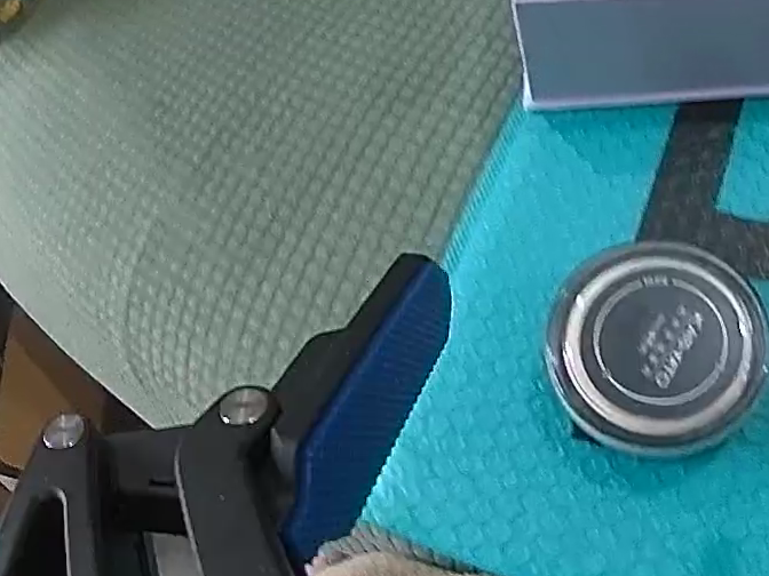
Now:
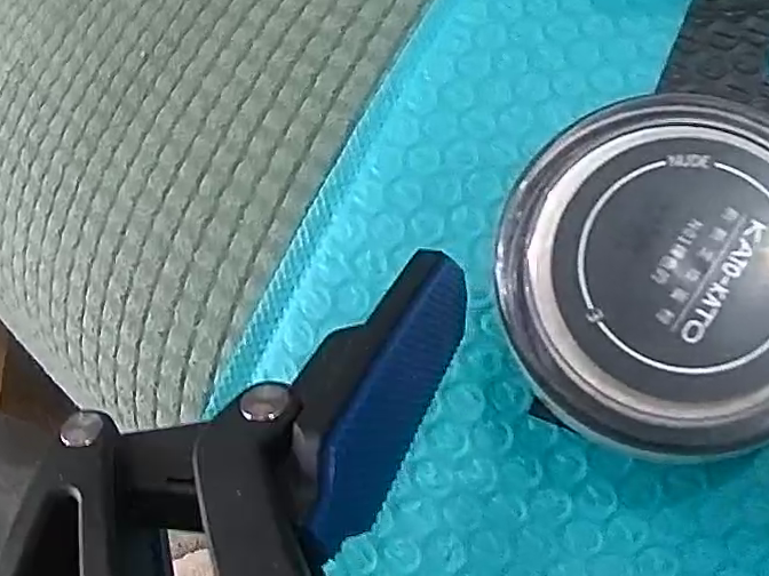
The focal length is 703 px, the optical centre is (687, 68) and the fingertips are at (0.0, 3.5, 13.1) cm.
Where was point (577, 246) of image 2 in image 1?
[593, 335]
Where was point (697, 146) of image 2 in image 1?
[661, 272]
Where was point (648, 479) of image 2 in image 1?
[647, 472]
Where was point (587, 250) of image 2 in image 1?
[600, 337]
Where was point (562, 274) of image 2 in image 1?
[586, 352]
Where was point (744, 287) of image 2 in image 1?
[691, 352]
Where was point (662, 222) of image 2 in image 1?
[642, 318]
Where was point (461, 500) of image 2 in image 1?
[532, 492]
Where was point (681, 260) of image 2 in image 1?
[654, 339]
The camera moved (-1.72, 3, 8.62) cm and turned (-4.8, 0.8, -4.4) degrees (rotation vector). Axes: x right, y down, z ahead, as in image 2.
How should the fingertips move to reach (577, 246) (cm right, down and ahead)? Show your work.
In image 1: (593, 335)
Lens distortion: too large to triangulate
Estimated depth ~ 11.3 cm
Right of the camera = (x - centre x) * depth / focal length = (577 - 687) * 11.3 / 703 = -1.8 cm
Down from the camera = (y - centre y) * depth / focal length = (246 - 68) * 11.3 / 703 = 2.9 cm
From the fingertips = (right, down, depth) - fingertips = (-1.8, 2.9, 11.3) - (0.0, 3.5, 13.1) = (-1.8, -0.6, -1.8) cm
If I closed now, would that point be between the fingertips? yes
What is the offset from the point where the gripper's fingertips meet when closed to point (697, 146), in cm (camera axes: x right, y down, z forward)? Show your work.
In image 1: (661, 272)
Lens distortion: too large to triangulate
Estimated depth ~ 12.3 cm
Right of the camera = (x - centre x) * depth / focal length = (697 - 687) * 12.3 / 703 = 0.2 cm
Down from the camera = (y - centre y) * depth / focal length = (146 - 68) * 12.3 / 703 = 1.4 cm
From the fingertips = (right, down, depth) - fingertips = (0.2, 1.4, 12.3) - (0.0, 3.5, 13.1) = (0.2, -2.1, -0.8) cm
If I closed now, would that point be between the fingertips? no
